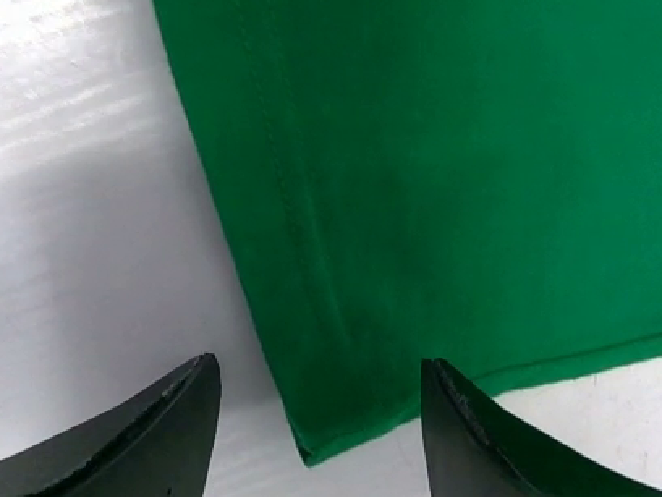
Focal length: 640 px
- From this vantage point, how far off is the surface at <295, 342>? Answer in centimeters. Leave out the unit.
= 15.0
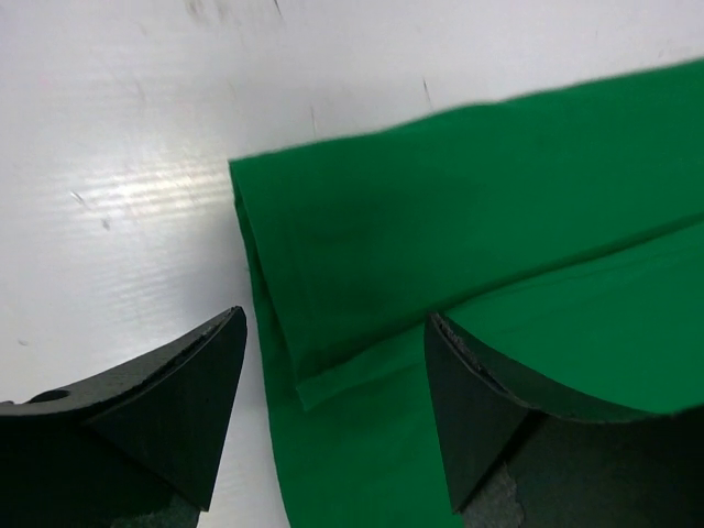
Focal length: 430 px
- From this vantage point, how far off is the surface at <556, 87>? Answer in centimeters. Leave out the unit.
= 24.9
